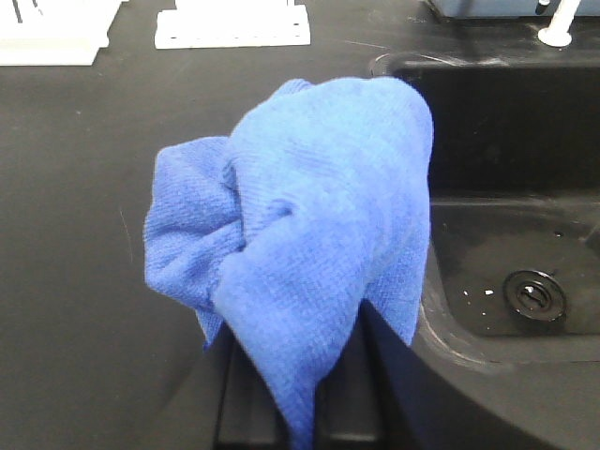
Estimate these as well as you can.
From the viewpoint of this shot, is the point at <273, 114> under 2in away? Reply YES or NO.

NO

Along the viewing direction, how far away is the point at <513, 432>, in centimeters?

6.7cm

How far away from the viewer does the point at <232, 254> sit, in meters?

0.100m

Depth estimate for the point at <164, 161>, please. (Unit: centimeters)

12.6cm

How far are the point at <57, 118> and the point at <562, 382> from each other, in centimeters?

57.9cm

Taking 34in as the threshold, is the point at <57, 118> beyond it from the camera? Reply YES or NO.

NO

